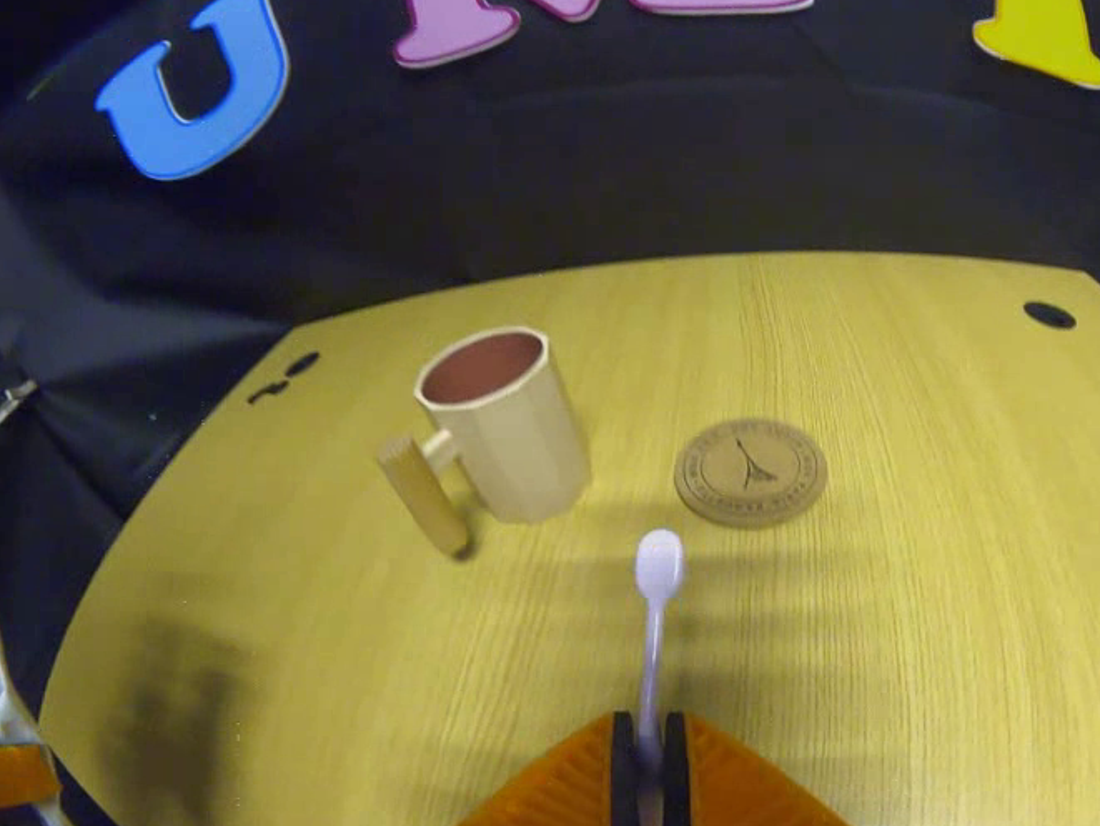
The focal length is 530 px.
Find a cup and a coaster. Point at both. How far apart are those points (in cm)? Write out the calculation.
Cup: pixel (518, 472), depth: about 27.3 cm
Coaster: pixel (748, 463), depth: about 30.4 cm
Difference in the image plane: about 12.7 cm
Depth difference = 30.4 - 27.3 = 3.1 cm
Straight-line distance = sqrt(difference in the image plane^2 + depth difference^2) = sqrt(12.7^2 + 3.1^2) = 13.1 cm
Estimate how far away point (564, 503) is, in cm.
30.5
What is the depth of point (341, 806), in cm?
19.6
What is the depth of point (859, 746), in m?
0.18
